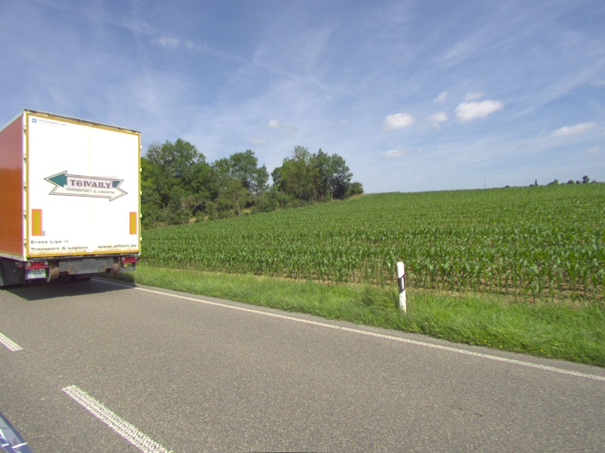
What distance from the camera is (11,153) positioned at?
27.1ft

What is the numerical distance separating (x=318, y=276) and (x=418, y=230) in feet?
36.3

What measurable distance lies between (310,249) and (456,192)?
64534 mm

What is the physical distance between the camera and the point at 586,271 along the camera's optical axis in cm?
842

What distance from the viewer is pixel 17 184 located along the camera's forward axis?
26.1 ft

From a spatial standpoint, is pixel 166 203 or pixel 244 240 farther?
pixel 244 240

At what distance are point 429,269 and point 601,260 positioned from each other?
3798 mm

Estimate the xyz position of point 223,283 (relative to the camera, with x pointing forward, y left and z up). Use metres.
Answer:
(10.88, 2.31, -1.61)

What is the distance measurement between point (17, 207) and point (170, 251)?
11.0 ft

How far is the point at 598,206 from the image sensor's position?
77.7 ft

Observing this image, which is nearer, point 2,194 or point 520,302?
point 520,302

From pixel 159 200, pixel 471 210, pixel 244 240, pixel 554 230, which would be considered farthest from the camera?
pixel 471 210

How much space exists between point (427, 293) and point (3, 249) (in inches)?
409

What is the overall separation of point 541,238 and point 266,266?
9.81 meters

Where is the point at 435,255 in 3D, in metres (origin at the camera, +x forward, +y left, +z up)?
(11.49, -3.98, -0.85)

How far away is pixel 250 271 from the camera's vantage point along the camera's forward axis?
13.6 meters

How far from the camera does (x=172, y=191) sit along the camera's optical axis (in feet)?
28.5

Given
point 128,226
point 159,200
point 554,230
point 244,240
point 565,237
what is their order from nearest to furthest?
1. point 128,226
2. point 159,200
3. point 565,237
4. point 554,230
5. point 244,240

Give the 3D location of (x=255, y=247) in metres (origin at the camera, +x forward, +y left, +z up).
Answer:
(20.46, 2.58, -1.09)

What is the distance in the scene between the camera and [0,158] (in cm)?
904

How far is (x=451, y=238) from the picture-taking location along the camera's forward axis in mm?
17137

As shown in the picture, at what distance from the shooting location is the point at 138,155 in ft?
26.1
